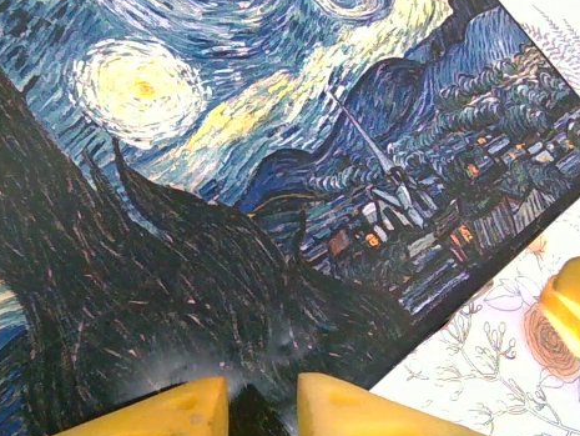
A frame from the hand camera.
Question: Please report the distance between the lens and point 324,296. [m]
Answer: 0.114 m

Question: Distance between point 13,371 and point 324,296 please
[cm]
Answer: 6.6 cm

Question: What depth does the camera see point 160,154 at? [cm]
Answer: 11.2 cm

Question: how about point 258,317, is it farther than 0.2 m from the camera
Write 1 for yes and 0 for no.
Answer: 0

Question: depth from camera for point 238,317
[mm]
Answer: 104 mm

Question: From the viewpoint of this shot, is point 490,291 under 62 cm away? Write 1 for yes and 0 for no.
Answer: 1

